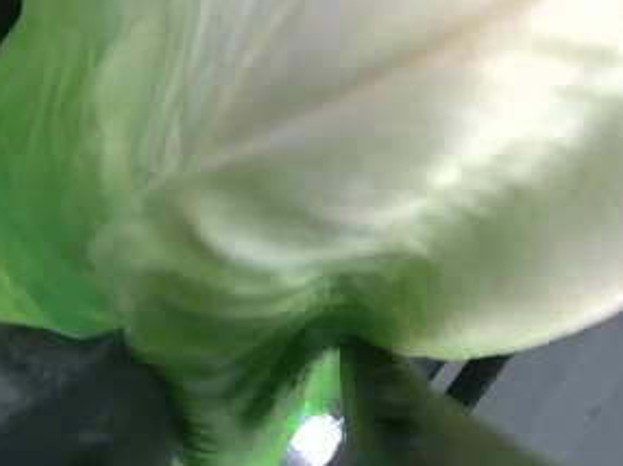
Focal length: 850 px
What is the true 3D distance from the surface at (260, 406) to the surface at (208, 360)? My estimate is 20 mm.
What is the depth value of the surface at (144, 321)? Roughly 114 mm.
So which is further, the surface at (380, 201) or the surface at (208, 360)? I'd go with the surface at (208, 360).
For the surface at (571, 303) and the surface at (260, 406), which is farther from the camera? the surface at (260, 406)
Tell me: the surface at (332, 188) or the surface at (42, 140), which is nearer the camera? Going with the surface at (332, 188).
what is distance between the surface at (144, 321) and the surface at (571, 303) Estimated: 55 mm.
